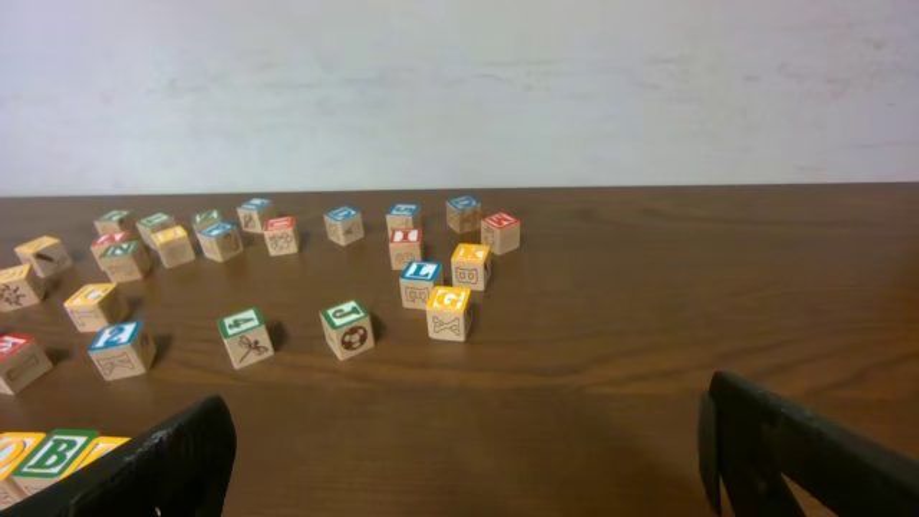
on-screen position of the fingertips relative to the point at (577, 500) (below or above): Above.
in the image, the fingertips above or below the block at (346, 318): Below.
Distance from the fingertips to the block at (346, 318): 0.267 meters.
